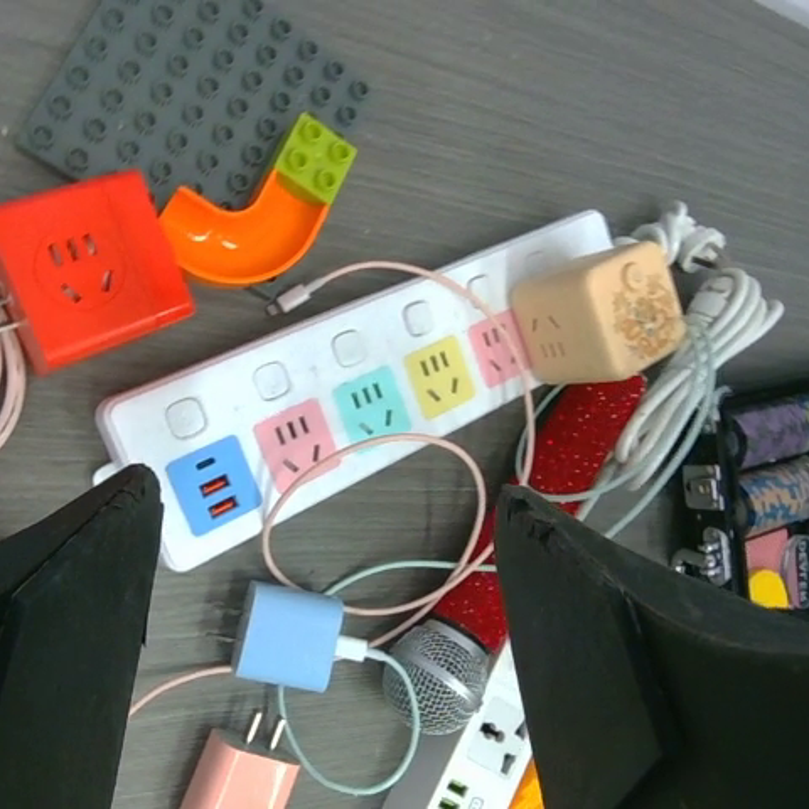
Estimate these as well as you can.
<question>To start with the rightmost of the two items in the image, which should the arm pick up, the white power strip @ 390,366 or the tan cube @ 594,310?</question>
<answer>the tan cube</answer>
<question>For a person facing the camera, which one is on their left, the tan cube @ 594,310 or the white power strip?</question>
<answer>the tan cube</answer>
